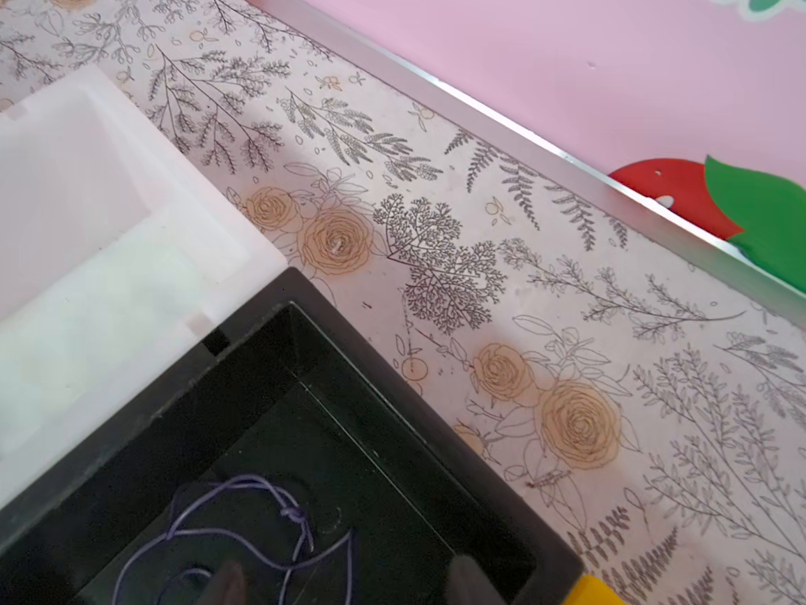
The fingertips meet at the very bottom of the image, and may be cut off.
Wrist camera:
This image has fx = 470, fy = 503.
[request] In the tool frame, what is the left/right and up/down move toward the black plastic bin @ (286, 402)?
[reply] Left by 29 millimetres / down by 39 millimetres.
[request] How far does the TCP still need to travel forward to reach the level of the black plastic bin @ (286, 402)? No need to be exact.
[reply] Approx. 114 millimetres.
